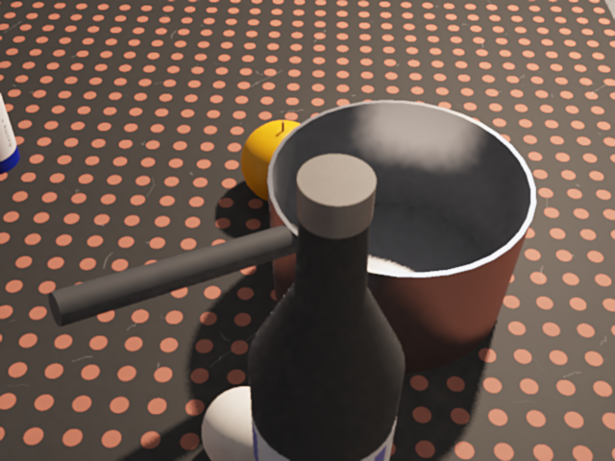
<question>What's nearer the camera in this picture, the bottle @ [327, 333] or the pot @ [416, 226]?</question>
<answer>the bottle</answer>
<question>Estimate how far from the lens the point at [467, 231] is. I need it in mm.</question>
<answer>about 693 mm</answer>
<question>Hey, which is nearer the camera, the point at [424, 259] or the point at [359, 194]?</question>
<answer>the point at [359, 194]</answer>
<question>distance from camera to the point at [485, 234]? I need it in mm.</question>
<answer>about 669 mm</answer>
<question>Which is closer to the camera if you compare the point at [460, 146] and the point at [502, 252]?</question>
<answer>the point at [502, 252]</answer>
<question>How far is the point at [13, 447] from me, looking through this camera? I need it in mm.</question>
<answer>about 539 mm</answer>
